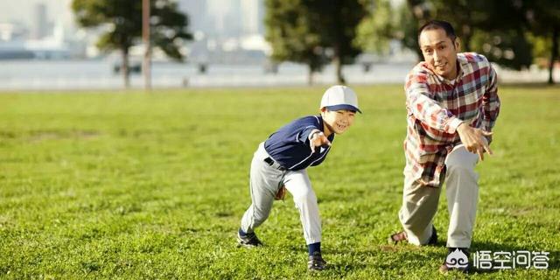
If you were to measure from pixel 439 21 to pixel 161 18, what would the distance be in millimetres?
50380

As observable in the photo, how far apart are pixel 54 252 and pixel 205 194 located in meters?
3.31

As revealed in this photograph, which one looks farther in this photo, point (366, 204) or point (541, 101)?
point (541, 101)

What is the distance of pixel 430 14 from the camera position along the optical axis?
1900 inches

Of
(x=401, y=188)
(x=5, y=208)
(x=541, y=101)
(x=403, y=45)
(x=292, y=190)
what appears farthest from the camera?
(x=403, y=45)

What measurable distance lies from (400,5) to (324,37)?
8.45m

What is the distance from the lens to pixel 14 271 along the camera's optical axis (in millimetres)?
5711

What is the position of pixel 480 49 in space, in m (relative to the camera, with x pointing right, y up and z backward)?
(16.85, 7.60, -57.97)

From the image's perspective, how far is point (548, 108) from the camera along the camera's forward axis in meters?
26.0

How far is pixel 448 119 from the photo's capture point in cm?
503

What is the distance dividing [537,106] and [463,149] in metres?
23.3

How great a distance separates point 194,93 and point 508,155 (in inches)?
1164

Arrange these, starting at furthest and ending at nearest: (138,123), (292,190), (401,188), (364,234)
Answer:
(138,123)
(401,188)
(364,234)
(292,190)

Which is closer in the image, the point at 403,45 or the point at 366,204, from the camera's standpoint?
the point at 366,204

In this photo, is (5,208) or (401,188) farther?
(401,188)

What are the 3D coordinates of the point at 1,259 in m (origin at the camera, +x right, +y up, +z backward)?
(-2.45, -1.05, -6.06)

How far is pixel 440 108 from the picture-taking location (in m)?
5.15

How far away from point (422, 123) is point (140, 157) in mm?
8705

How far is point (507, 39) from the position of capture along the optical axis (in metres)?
57.3

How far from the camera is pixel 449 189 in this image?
5.45 metres

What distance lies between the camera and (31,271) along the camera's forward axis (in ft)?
18.7

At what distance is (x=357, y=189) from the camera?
9773 millimetres

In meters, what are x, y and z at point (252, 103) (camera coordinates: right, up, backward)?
(-1.22, 1.61, -30.58)
